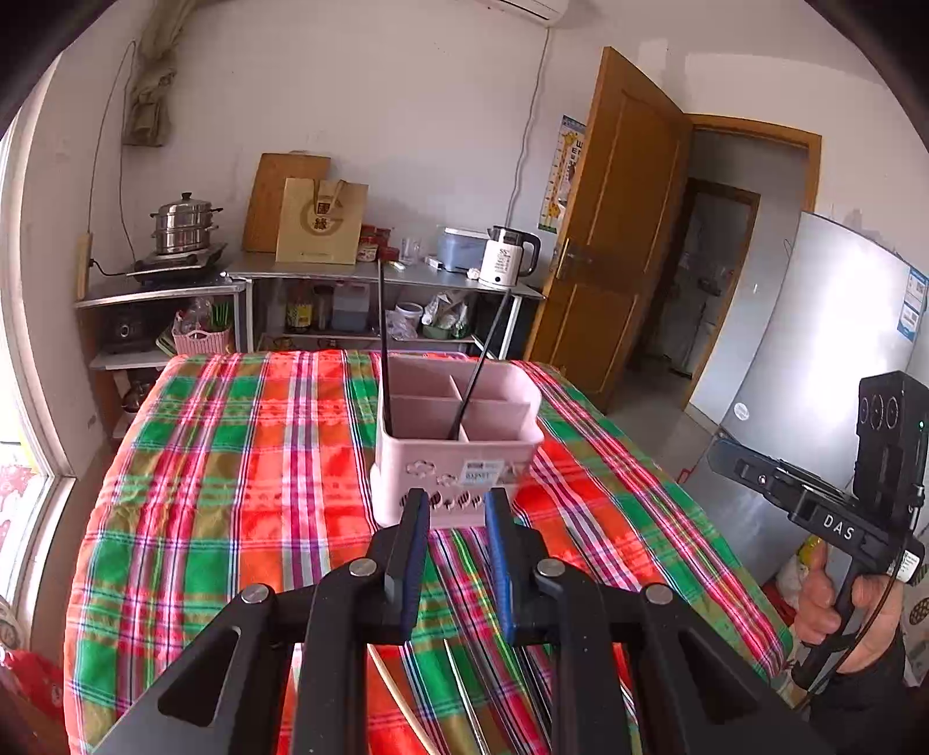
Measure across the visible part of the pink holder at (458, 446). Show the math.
Real size ≈ 17.4 cm
Edge pixels: (448, 528), (467, 359)
Size in pixels = √((467 - 448)² + (528 - 359)²) = 170 px
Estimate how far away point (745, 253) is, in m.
1.903
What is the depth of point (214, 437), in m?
0.362
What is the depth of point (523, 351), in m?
1.574
